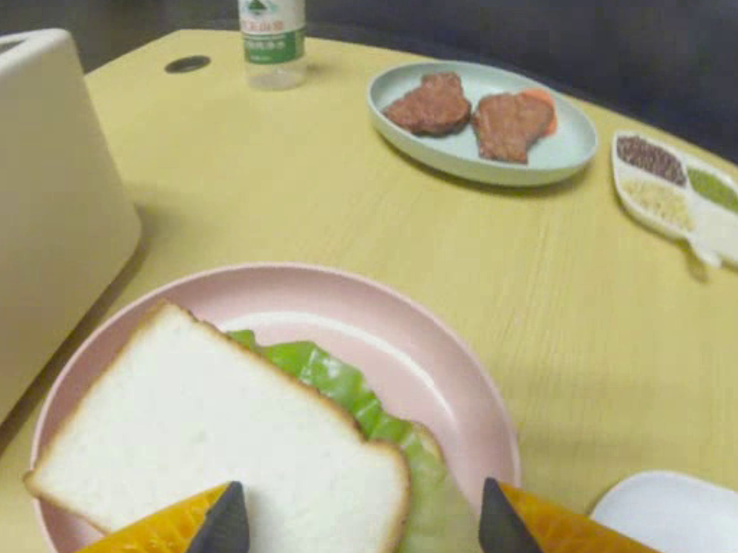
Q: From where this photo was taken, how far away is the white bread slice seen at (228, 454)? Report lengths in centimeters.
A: It's about 17.5 centimeters away.
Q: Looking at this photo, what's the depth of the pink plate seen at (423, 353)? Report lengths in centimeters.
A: Depth: 22.4 centimeters.
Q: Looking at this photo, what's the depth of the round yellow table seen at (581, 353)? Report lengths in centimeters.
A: 25.3 centimeters or so.
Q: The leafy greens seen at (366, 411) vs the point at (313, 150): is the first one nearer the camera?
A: yes
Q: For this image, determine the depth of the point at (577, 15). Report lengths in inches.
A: It's 19.5 inches away.
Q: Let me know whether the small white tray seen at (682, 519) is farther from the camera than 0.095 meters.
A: yes
